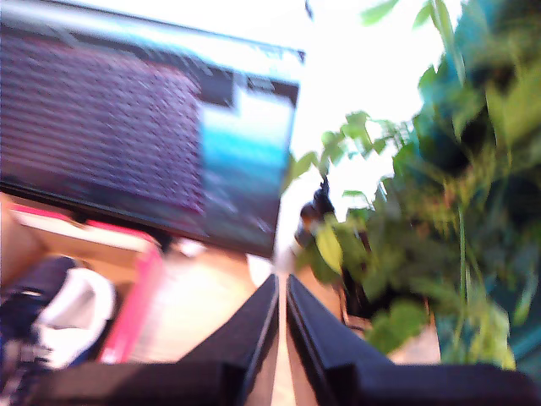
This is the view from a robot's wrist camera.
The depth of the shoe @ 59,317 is 48.6 cm.
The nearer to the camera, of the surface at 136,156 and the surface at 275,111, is the surface at 275,111.
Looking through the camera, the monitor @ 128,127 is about 42.4 cm away.
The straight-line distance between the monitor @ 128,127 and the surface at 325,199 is 27.5 cm.
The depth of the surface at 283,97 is 35.7 cm.
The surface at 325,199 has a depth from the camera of 54.7 cm.
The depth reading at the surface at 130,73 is 37.8 cm.
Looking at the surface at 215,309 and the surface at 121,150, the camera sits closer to the surface at 121,150.
